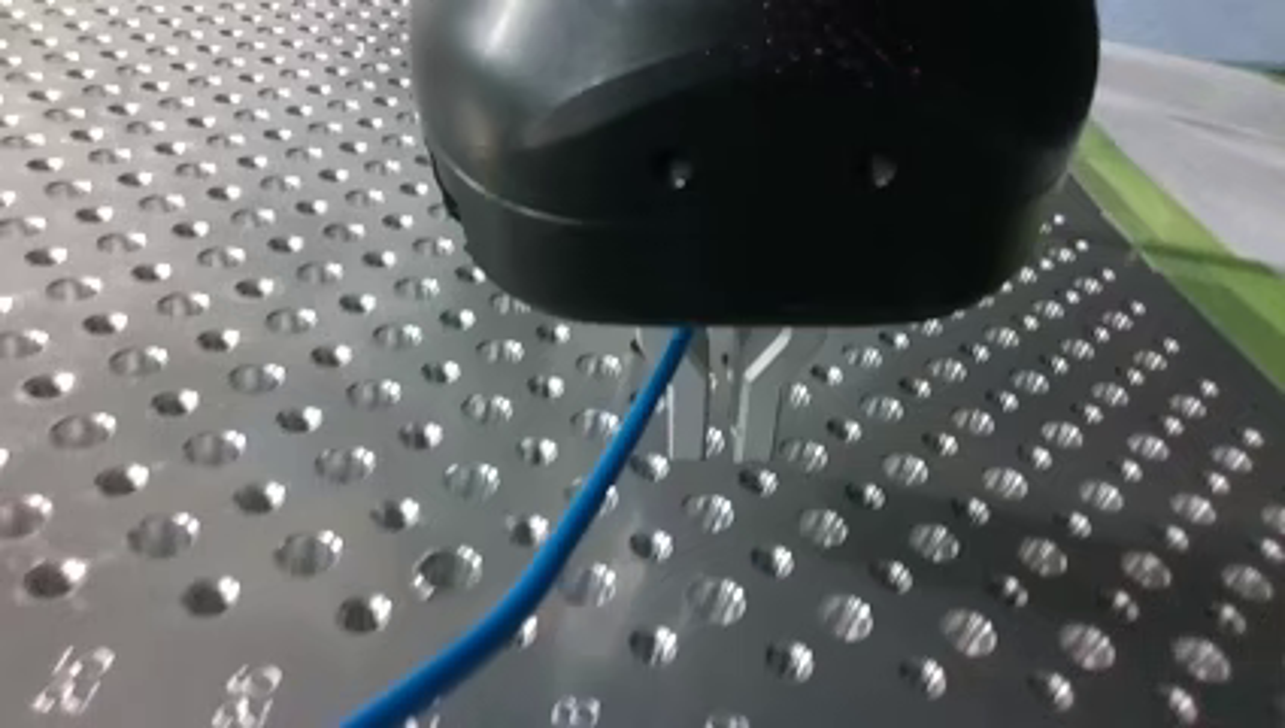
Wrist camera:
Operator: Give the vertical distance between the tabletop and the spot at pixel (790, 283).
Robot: 6.4 cm
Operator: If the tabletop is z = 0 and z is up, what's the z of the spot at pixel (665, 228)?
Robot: 6.8 cm
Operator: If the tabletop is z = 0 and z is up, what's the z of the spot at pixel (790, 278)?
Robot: 6.5 cm
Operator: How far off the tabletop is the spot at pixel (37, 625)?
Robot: 0.0 cm
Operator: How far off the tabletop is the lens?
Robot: 10.2 cm
